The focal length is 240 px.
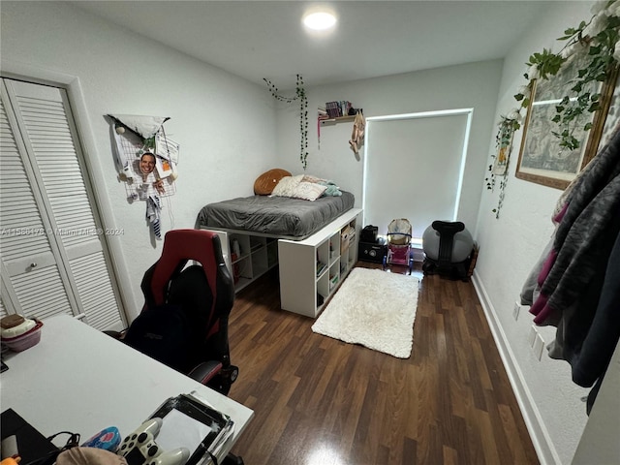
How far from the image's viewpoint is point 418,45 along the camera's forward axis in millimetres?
2260

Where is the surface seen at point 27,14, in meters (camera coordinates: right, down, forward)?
(-1.64, -1.27, 1.41)

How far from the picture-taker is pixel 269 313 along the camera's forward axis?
245cm

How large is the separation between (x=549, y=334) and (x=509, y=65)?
2611mm

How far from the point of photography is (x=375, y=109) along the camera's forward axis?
129 inches

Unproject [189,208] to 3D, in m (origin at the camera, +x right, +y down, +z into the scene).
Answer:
(-1.27, -0.25, 2.56)

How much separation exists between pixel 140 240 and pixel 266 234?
1101 millimetres

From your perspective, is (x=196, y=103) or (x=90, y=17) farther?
(x=196, y=103)

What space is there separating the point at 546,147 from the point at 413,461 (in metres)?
1.90

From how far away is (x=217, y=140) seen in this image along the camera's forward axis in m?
2.80

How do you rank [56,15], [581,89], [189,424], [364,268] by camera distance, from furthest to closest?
[364,268] → [56,15] → [581,89] → [189,424]

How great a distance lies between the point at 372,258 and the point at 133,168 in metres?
2.94

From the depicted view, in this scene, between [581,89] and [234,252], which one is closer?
[581,89]

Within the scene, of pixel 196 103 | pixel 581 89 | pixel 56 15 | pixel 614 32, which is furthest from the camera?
pixel 196 103

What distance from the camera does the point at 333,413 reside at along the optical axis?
1453mm

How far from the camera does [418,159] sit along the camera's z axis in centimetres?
330

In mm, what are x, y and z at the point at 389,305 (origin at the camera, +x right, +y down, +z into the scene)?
(813, 744, 2473)

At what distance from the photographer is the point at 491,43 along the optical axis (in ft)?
7.40

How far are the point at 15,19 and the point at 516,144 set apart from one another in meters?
3.52

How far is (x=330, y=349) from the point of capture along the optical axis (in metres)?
1.95

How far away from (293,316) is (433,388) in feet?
4.18

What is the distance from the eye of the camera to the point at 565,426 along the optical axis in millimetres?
1092

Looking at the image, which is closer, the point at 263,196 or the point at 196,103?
the point at 196,103
